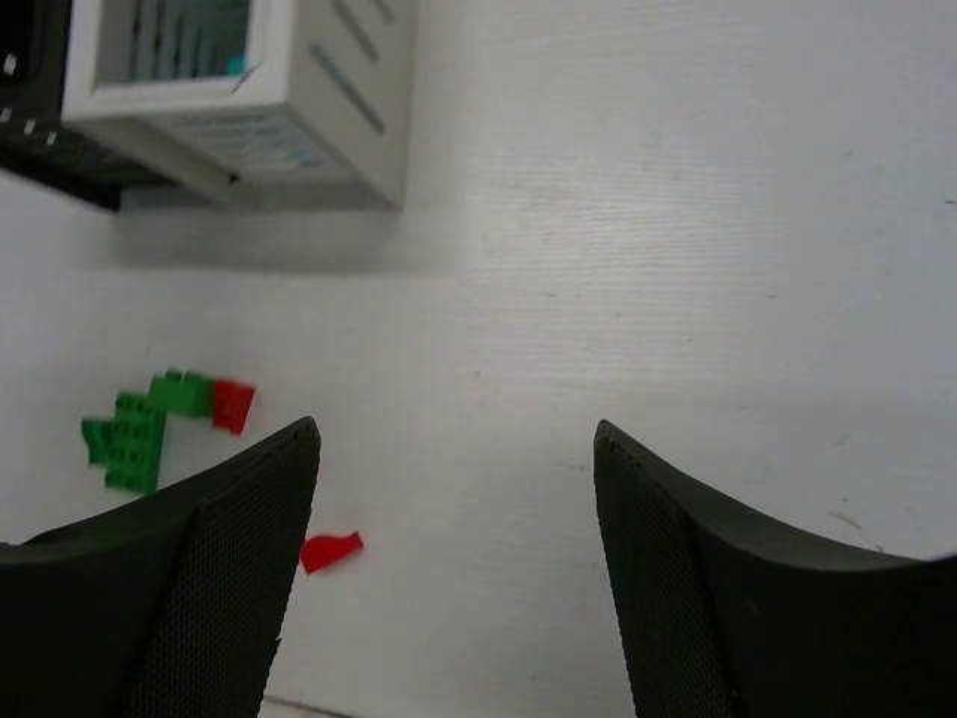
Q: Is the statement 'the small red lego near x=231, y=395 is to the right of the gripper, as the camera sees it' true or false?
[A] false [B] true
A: A
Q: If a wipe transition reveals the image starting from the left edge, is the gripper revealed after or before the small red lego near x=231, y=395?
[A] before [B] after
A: B
